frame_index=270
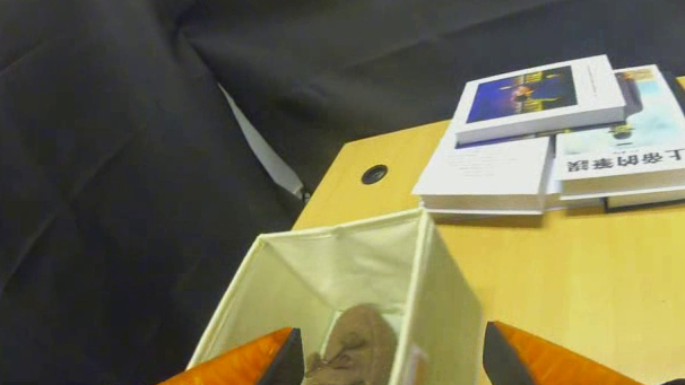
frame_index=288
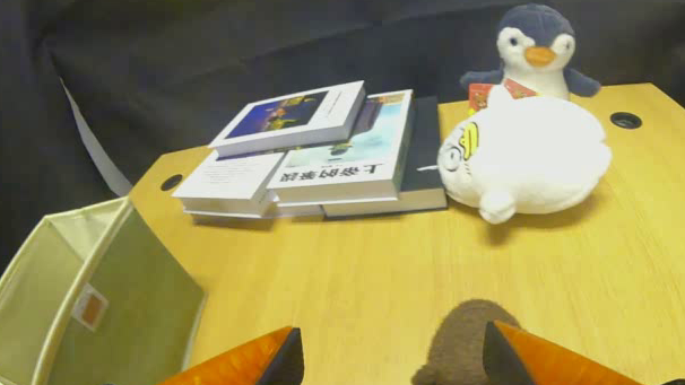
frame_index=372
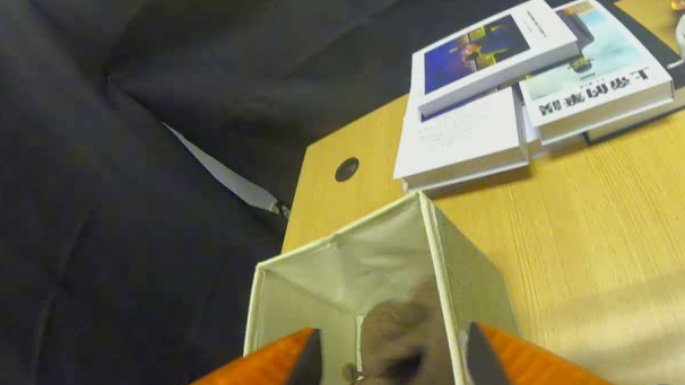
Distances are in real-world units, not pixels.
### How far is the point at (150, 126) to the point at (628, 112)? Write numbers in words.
ninety-nine centimetres

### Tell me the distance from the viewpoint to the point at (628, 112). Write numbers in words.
thirty centimetres

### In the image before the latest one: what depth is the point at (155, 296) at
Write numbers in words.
thirty-four centimetres

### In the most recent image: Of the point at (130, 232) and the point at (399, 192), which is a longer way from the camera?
the point at (130, 232)

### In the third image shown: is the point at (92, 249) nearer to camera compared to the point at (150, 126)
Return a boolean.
true

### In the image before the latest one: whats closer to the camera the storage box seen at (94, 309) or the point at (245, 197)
the storage box seen at (94, 309)

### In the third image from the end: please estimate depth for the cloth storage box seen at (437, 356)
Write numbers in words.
twenty-three centimetres

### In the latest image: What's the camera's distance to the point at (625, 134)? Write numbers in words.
thirty-two centimetres

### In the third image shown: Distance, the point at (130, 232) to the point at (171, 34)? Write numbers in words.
fifty-one centimetres

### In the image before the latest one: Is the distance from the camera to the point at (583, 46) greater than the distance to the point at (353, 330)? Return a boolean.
true

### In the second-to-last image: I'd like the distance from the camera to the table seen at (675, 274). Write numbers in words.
twenty-four centimetres

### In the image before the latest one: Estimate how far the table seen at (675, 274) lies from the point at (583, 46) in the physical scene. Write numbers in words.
fifty-seven centimetres

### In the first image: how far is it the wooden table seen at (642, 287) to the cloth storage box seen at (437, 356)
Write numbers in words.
twenty-two centimetres

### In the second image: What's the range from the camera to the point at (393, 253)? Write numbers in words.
forty centimetres

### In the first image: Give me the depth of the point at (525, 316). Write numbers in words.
thirty-two centimetres

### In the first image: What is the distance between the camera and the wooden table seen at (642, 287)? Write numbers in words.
twenty-six centimetres

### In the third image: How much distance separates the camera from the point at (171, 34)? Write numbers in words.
seventy-one centimetres

